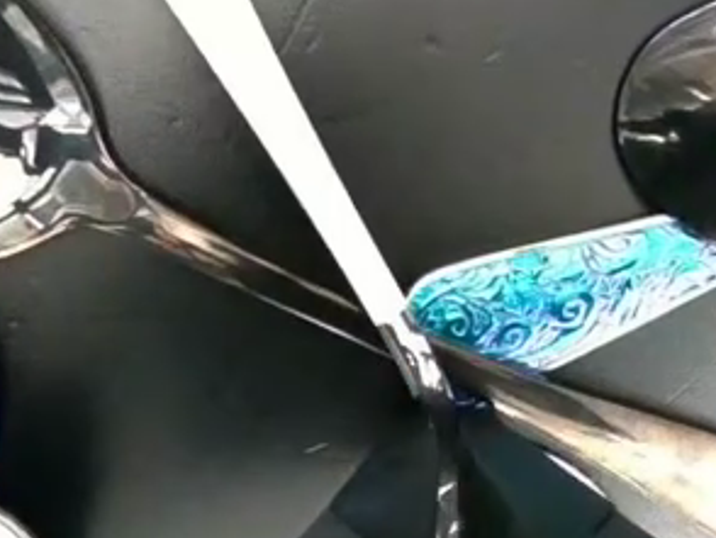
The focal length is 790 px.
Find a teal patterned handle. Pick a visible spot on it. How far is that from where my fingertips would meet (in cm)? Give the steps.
Where the fingertips would meet: at (438, 442), depth ≈ 11.0 cm
Teal patterned handle: at (578, 293), depth ≈ 11.3 cm
Ahead = object depth - fingertip depth = 11.3 - 11.0 = 0.3 cm
Right of the fingertips ≈ 2.0 cm
Down from the fingertips ≈ -2.1 cm
Distance = √(ahead² + right² + down²) = √(0.3² + 2.0² + (-2.1)²) = 2.9 cm
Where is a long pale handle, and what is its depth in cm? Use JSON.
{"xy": [237, 79], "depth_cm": 10.1}
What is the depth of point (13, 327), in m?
0.104
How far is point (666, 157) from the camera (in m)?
0.110
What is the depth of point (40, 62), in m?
0.096
